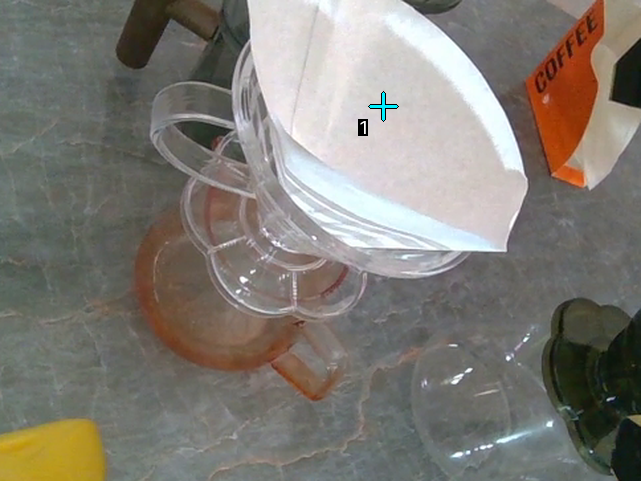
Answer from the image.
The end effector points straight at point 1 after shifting 0.8 cm right and 4.1 cm up.
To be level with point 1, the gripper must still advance 10.7 cm.
